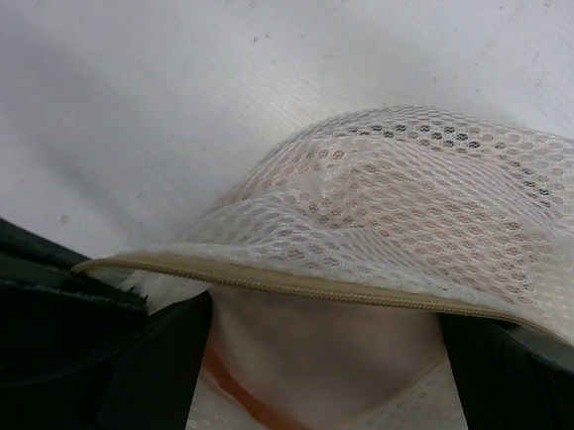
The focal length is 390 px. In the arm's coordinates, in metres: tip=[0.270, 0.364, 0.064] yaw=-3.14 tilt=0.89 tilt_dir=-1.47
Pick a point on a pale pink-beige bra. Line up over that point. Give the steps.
Pale pink-beige bra: pixel (317, 358)
Going straight down, the gripper lands at: (321, 290)
Gap right in the picture: about 0.000 m
Gap up in the picture: about -0.024 m
Picture right, in the arm's axes = (cos(yaw), sin(yaw)) = (cos(-3.14), sin(-3.14)) = (-1.000, -0.002)
Picture up, in the arm's axes = (-sin(yaw), cos(yaw)) = (0.002, -1.000)
Move = gap right * picture right + gap up * picture up = 0.000 * (-1.000, -0.002) + (-0.024) * (0.002, -1.000) = (0.000, 0.024) m
Goal = tip + move = (0.270, 0.364) + (0.000, 0.024) = (0.270, 0.388) m
Length of the move = sqrt(0.000^2 + 0.024^2) = 0.024 m
Lined up before moving (within 0.02 m)? 0.024 >= 0.02, so no
